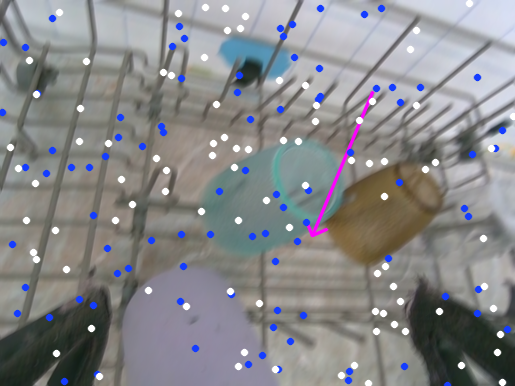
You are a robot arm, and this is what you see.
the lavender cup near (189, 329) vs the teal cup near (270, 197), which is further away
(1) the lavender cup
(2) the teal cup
(2) the teal cup
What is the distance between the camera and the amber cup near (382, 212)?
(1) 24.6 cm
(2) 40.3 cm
(1) 24.6 cm
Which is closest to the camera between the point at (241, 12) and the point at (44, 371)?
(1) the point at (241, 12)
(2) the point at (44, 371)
(2) the point at (44, 371)
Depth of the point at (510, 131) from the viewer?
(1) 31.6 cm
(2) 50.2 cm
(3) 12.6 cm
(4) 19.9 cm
(2) 50.2 cm
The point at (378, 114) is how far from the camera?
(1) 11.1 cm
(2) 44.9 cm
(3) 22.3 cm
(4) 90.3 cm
(2) 44.9 cm
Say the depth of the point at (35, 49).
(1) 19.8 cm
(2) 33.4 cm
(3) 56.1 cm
(2) 33.4 cm
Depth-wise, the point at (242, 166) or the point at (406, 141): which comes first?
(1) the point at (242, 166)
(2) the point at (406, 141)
(1) the point at (242, 166)
